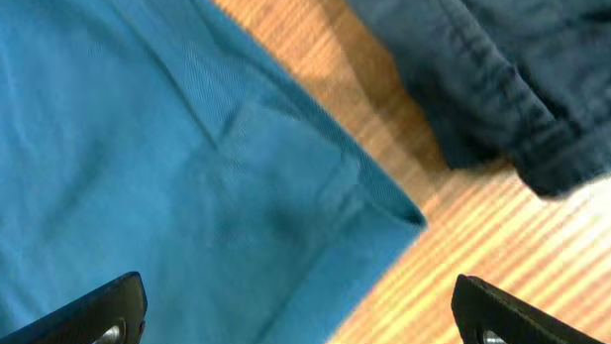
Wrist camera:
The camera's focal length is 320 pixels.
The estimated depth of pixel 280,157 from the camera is 16.2 cm.
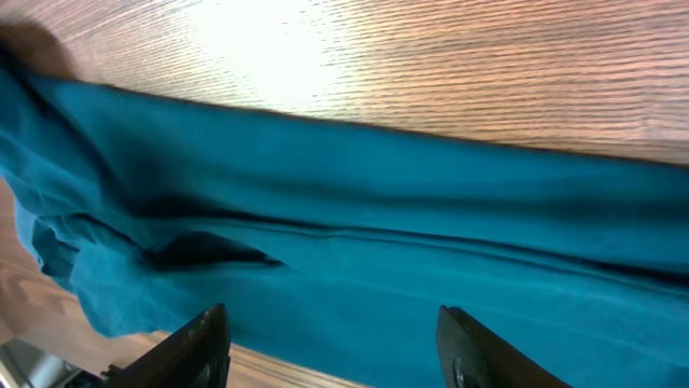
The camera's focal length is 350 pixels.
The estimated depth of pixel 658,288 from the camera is 16.1 cm.
